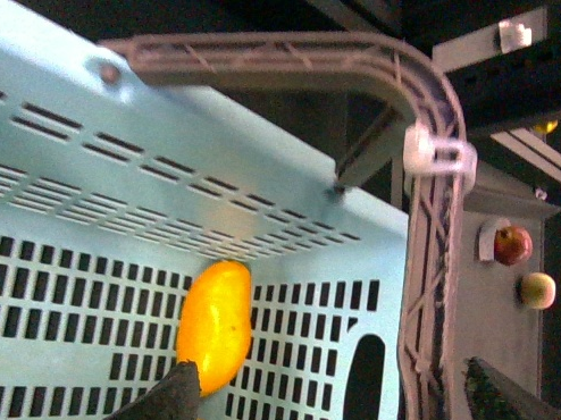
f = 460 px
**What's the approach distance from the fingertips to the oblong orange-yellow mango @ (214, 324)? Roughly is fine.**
about 23 cm

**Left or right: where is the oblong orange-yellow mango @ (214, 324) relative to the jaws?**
left

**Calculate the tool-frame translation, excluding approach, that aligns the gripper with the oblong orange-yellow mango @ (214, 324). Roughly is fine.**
7 cm to the left / 15 cm down

